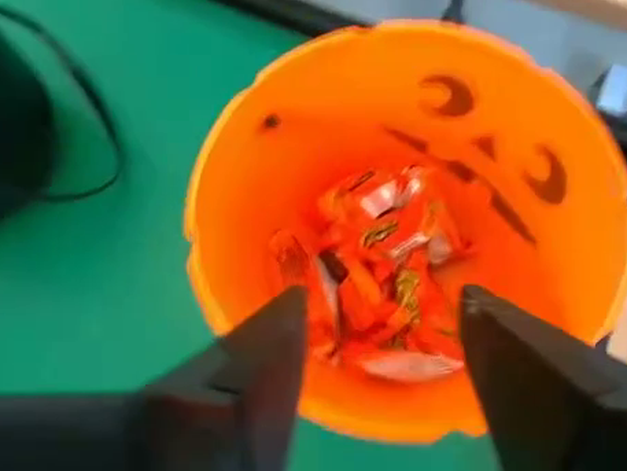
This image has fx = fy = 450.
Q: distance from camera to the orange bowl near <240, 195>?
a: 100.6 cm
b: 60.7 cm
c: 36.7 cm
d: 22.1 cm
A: d
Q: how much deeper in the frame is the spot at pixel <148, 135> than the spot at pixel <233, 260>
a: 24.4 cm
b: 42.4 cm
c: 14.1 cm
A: c
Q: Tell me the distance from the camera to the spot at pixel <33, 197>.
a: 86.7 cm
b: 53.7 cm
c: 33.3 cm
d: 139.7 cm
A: c
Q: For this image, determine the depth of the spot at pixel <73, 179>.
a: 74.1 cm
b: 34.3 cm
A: b
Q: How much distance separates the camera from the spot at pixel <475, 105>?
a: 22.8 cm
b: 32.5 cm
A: a
